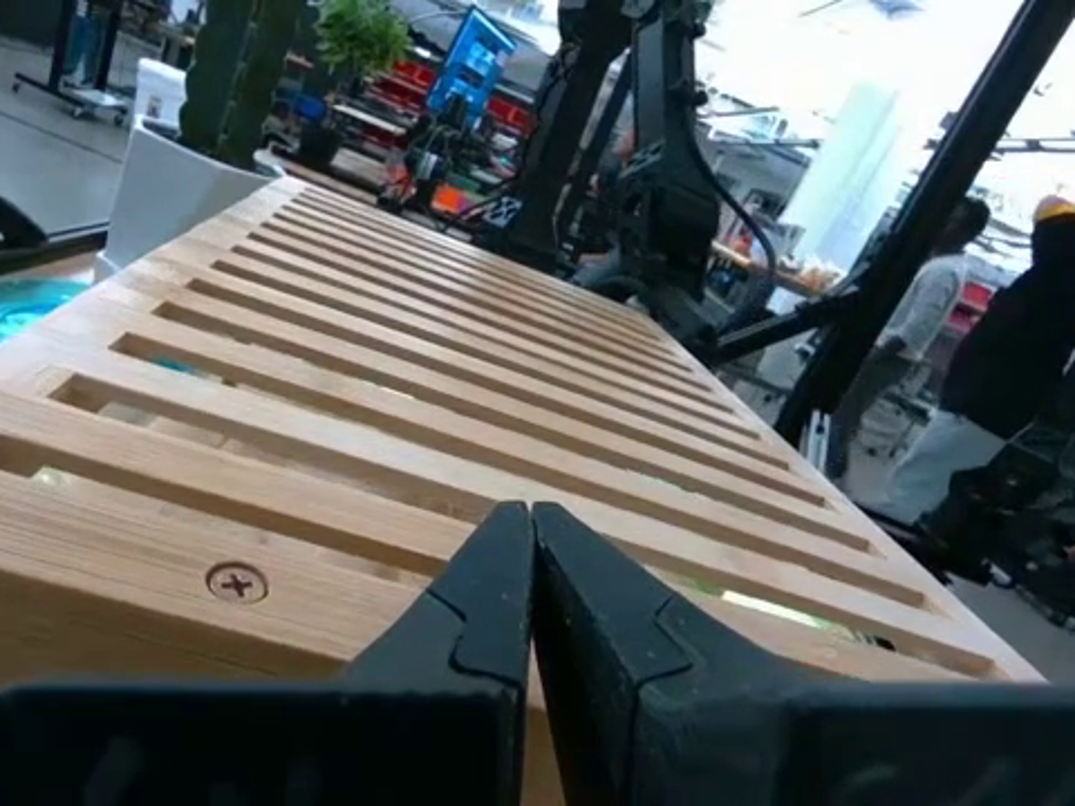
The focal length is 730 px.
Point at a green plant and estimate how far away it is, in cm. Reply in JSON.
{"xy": [363, 34], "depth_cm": 181.0}
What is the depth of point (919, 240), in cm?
72.3
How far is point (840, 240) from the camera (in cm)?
432.7
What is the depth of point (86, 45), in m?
5.026
